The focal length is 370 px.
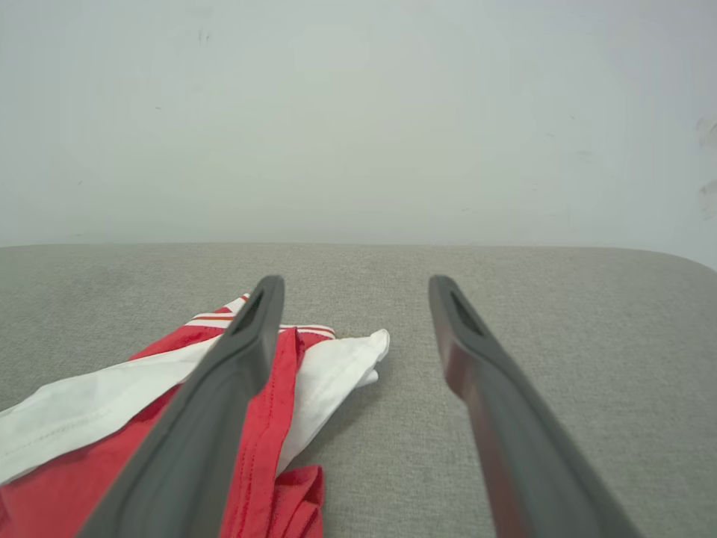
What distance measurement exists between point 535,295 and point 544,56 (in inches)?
13.31

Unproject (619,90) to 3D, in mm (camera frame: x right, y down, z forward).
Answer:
(355, -244, 486)

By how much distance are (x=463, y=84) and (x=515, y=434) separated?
536 mm

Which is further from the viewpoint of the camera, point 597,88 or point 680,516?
point 597,88

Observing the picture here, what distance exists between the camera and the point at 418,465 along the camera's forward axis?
0.221 m

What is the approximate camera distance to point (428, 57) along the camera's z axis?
0.489 metres

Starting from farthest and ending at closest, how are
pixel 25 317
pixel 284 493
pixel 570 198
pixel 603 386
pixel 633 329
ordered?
pixel 570 198
pixel 25 317
pixel 633 329
pixel 603 386
pixel 284 493

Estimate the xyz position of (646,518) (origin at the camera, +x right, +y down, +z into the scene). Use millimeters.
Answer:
(157, 136, 194)

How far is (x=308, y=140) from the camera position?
1.845 feet

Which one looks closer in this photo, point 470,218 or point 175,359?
point 175,359

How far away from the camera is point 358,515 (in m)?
0.201

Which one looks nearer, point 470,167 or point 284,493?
point 284,493

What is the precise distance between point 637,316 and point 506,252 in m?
0.147

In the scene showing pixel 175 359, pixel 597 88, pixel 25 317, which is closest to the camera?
pixel 175 359

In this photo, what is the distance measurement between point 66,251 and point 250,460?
1.685ft

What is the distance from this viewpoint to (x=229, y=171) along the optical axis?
603 millimetres

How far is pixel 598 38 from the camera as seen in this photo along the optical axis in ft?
1.505

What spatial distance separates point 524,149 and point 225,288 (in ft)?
1.516

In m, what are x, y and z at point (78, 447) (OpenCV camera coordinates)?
(-0.137, 0.088, 0.171)

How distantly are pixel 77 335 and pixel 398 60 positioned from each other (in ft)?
1.640

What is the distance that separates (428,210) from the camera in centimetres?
60.5

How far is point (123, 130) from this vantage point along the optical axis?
0.585 meters

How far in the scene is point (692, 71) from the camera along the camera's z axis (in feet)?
1.526
